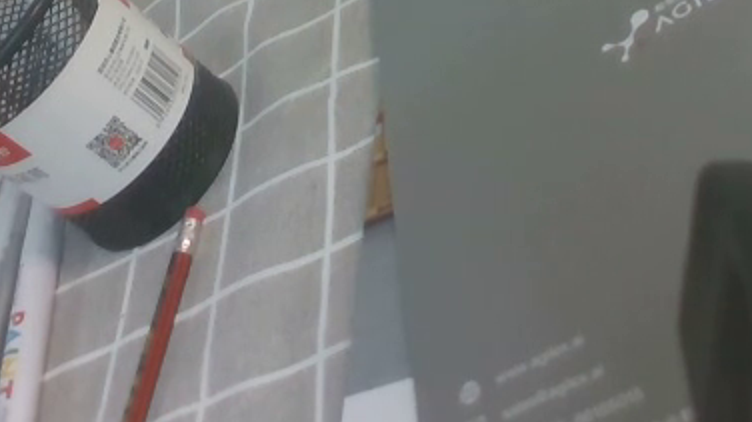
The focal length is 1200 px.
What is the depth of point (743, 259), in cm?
9.2
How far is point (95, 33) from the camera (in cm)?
39.7
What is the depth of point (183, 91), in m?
0.43
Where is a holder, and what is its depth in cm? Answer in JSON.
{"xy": [77, 93], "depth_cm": 39.3}
